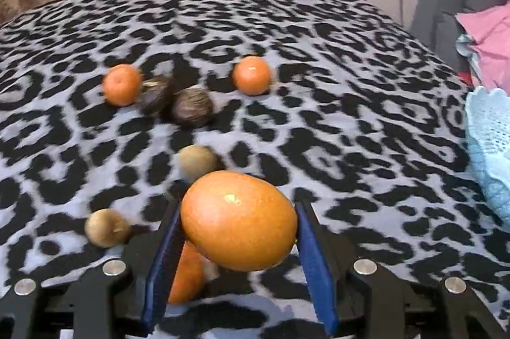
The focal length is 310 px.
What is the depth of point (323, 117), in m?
0.298
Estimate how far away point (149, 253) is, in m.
0.080
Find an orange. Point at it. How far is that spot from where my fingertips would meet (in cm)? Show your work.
Where the fingertips would meet: pixel (238, 209), depth ≈ 13.1 cm
Orange: pixel (238, 220), depth ≈ 9.7 cm
Ahead = object depth - fingertip depth = 9.7 - 13.1 = -3.4 cm
Right of the fingertips ≈ 0.0 cm
Down from the fingertips ≈ -0.5 cm
Straight-line distance = sqrt(ahead^2 + right^2 + down^2) = sqrt((-3.4)^2 + 0.0^2 + (-0.5)^2) = 3.4 cm
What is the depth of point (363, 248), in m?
0.198
